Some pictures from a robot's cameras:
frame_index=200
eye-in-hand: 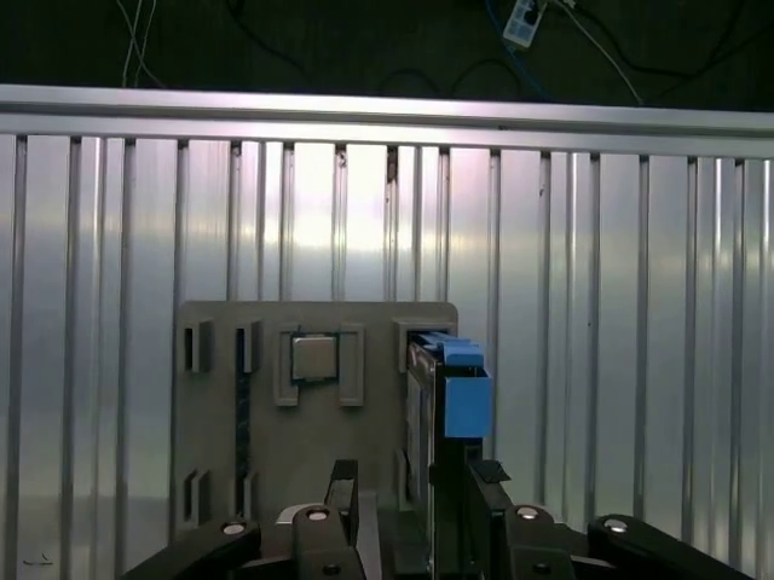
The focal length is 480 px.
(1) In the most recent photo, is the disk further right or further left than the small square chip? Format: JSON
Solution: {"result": "right"}
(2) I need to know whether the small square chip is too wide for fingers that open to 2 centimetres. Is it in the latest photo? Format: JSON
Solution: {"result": true}
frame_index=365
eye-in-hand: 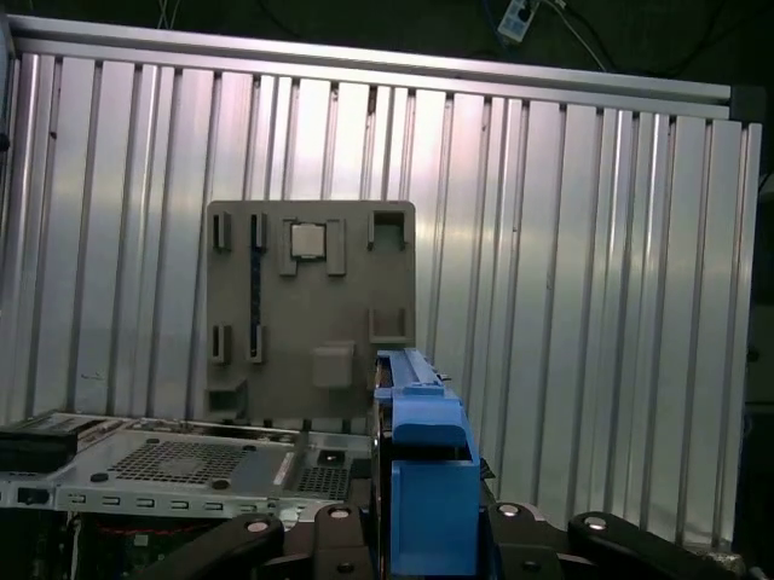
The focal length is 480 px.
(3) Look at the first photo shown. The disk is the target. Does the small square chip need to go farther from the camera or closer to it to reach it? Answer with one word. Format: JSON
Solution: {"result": "closer"}
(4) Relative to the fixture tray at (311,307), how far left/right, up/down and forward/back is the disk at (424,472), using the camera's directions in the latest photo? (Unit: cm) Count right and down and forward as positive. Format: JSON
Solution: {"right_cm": 8.2, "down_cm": 3.0, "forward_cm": -36.6}
